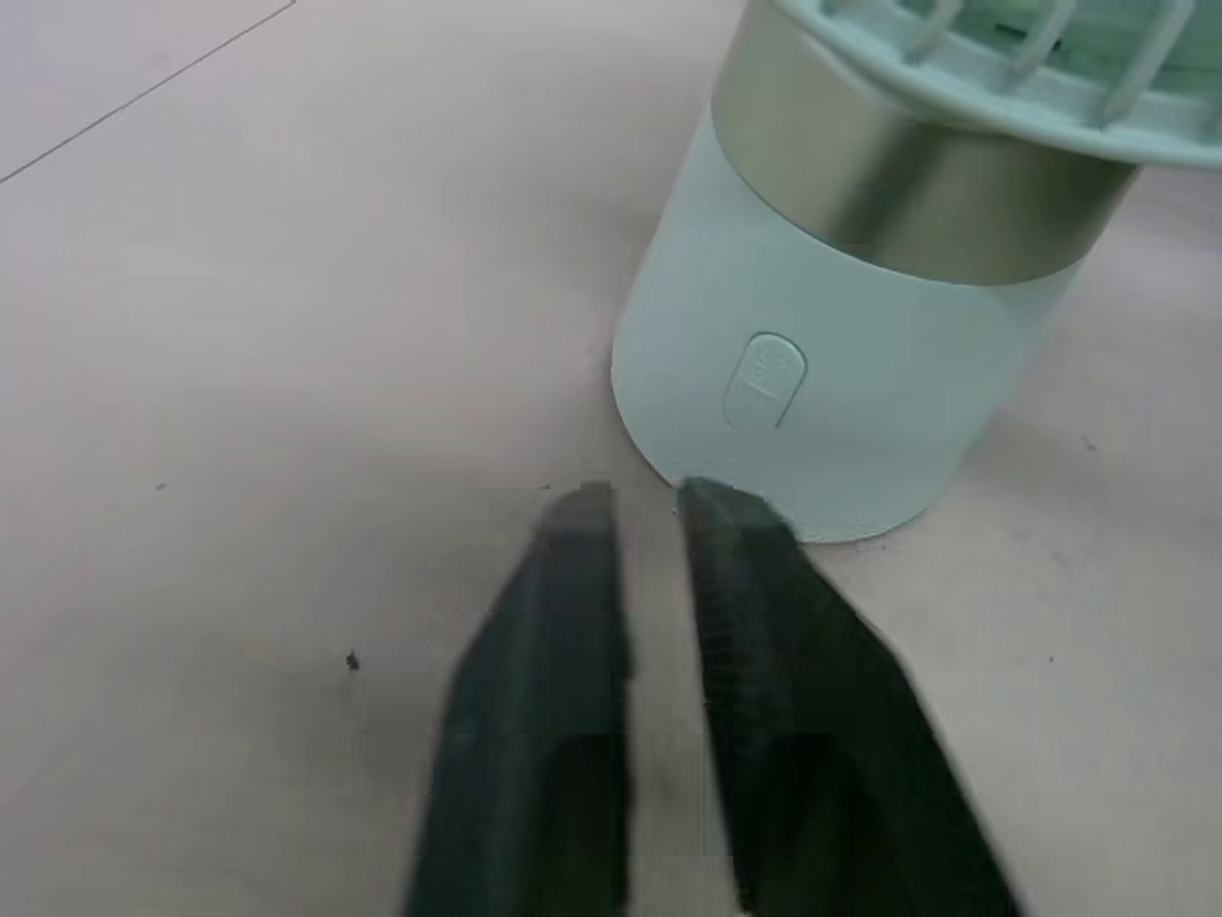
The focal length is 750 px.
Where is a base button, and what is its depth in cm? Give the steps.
Position in the image: (762, 381)
Endpoints: (733, 371), (793, 398)
Span in the image = √((793 − 733)² + (398 − 371)²) = 66 px
Physical span ≈ 1.0 cm
Distance = focal length × physical span / span in the image = 750 × 1.0 / 66 = 11.4 cm
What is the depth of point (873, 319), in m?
0.110
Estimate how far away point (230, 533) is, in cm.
13.1
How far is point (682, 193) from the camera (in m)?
0.125
